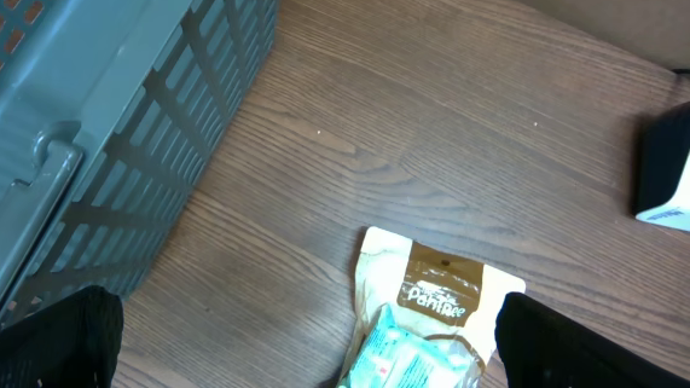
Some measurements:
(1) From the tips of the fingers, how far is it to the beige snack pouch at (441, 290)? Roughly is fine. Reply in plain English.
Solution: Distance from the claw tips to the beige snack pouch at (441, 290) is estimated at 30 centimeters.
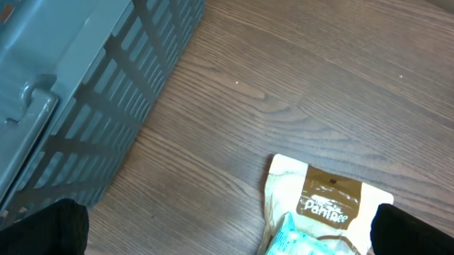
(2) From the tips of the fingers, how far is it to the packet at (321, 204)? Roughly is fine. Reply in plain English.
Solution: Distance from the claw tips to the packet at (321, 204) is estimated at 29 centimeters.
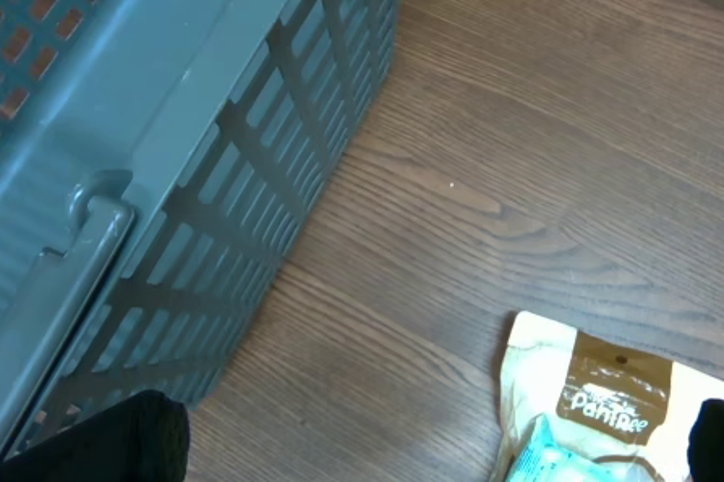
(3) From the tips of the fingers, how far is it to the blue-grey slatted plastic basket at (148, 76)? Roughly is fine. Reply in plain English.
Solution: Distance from the claw tips to the blue-grey slatted plastic basket at (148, 76) is estimated at 44 centimeters.
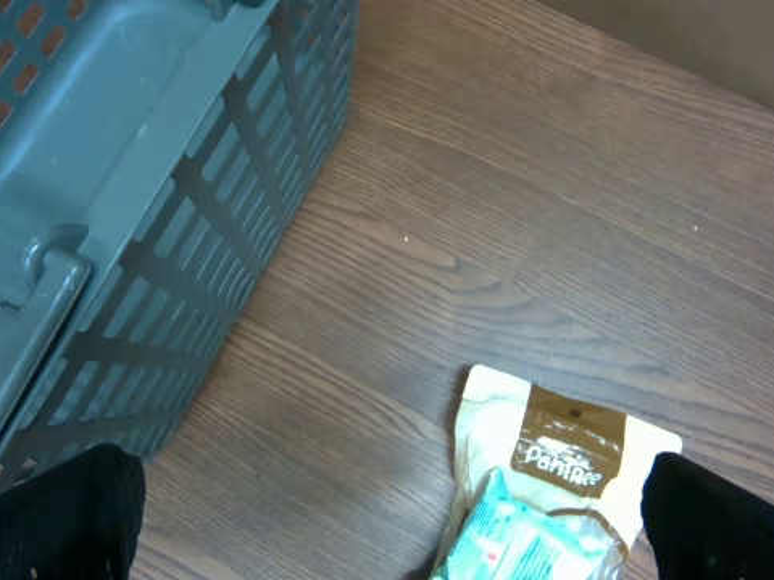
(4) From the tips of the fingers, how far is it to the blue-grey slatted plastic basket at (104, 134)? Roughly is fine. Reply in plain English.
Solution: Distance from the claw tips to the blue-grey slatted plastic basket at (104, 134) is estimated at 44 centimeters.
